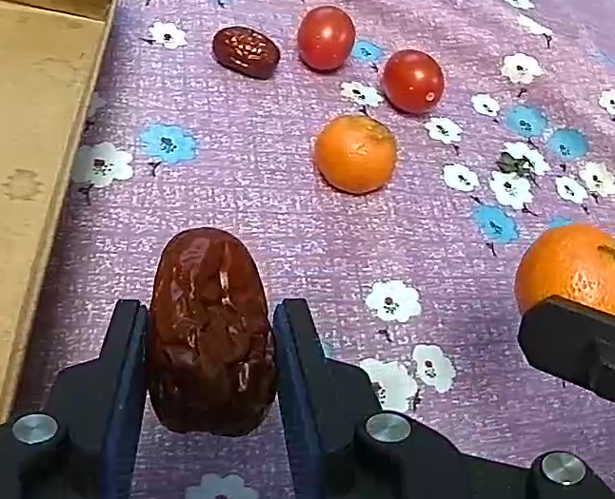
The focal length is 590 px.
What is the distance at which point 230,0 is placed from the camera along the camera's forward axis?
0.29m

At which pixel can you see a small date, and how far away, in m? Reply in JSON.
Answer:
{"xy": [246, 49], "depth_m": 0.254}

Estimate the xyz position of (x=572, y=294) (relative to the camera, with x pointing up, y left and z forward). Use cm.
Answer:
(-1.3, -6.7, 13.8)

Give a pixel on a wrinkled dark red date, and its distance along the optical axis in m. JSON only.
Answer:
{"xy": [209, 331], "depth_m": 0.109}

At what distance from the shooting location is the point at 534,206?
26.8 cm

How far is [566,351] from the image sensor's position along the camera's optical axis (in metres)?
0.13

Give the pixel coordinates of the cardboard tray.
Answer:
[75,104]

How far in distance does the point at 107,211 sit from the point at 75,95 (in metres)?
0.06

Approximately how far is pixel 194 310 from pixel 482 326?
0.472 feet

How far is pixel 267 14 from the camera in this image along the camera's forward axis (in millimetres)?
297

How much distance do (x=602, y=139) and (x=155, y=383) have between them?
27.1 centimetres

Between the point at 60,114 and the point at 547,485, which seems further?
the point at 60,114

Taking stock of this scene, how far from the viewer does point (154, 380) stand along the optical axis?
0.11m

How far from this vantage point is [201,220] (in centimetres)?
21.3

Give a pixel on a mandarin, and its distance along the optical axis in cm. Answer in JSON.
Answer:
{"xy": [353, 153], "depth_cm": 22.3}

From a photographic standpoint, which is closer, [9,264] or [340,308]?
[9,264]

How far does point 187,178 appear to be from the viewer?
222 mm

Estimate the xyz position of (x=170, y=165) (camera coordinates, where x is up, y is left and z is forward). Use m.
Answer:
(0.032, 0.053, 0.223)

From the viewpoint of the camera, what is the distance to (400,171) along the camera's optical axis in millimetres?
255

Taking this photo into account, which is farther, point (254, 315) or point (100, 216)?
point (100, 216)

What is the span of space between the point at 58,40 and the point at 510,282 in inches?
9.01
